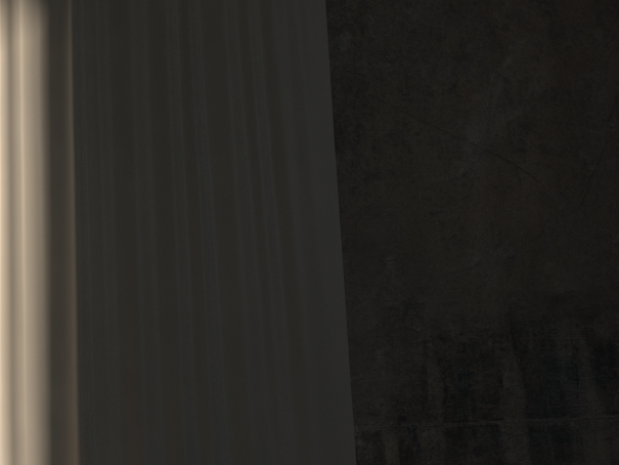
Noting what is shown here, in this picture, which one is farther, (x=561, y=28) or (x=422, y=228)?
(x=561, y=28)

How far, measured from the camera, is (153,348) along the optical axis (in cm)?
514

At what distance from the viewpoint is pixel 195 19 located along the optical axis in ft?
18.9

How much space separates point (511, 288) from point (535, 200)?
63cm

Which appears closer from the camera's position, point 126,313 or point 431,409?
point 126,313

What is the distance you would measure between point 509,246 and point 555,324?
0.58 meters

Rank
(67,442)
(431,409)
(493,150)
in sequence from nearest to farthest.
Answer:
1. (67,442)
2. (431,409)
3. (493,150)

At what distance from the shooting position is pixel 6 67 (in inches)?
214

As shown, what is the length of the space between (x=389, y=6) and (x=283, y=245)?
6.19ft

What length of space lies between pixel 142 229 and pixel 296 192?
971 mm

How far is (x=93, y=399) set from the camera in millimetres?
5005

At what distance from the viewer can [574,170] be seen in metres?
6.23

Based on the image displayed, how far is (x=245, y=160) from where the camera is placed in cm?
557

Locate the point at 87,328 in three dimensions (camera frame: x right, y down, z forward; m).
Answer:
(-1.28, 0.55, 5.09)

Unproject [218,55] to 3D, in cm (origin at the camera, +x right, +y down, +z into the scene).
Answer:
(-57, -110, 571)

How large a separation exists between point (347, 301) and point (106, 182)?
1645 mm

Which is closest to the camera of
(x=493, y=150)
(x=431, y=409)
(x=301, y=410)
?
(x=301, y=410)

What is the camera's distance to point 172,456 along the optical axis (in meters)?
5.00

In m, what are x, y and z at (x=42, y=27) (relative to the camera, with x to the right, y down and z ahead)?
(-1.64, -1.25, 5.55)

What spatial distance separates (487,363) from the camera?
5730 mm

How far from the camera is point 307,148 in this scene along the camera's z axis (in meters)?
5.70

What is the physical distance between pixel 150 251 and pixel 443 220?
75.6 inches

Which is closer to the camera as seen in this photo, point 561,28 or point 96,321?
point 96,321
